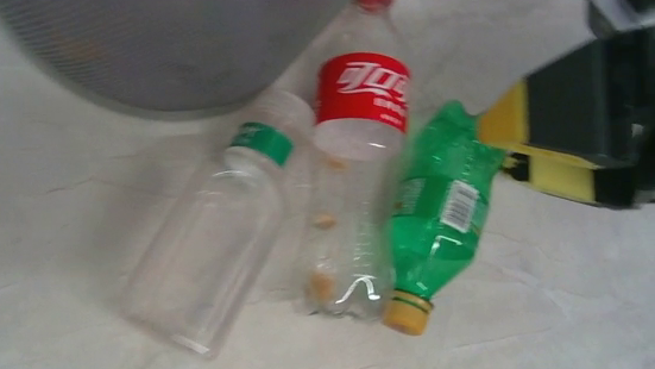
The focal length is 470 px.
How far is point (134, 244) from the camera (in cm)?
27.8
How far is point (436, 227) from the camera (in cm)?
28.4
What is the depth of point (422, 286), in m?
0.287
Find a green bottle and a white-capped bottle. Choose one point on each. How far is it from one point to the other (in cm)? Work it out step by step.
Green bottle: pixel (443, 188), depth ≈ 29.2 cm
White-capped bottle: pixel (196, 274), depth ≈ 28.5 cm
Offset across the image ≈ 16.2 cm
Depth offset = 29.2 - 28.5 = 0.7 cm
Total distance = √(offset across the image² + depth offset²) = √(16.2² + 0.7²) = 16.2 cm
